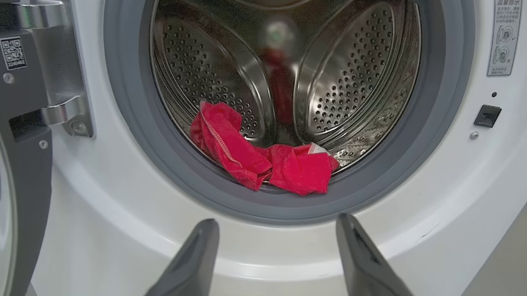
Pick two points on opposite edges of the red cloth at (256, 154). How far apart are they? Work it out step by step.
Actual size ~ 18.7 cm
Edge pixels: (191, 125), (327, 186)
Size in pixels = sqrt((327 - 191)**2 + (186 - 125)**2) = 149 px
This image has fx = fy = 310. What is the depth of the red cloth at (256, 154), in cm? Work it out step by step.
Distance = focal length * actual size / size in pixels = 310 * 18.7 / 149 = 38.9 cm
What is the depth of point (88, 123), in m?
0.28
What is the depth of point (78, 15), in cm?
23.8
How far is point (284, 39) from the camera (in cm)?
56.3
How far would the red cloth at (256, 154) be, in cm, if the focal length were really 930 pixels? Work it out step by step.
Distance = focal length * actual size / size in pixels = 930 * 18.7 / 149 = 116.7 cm
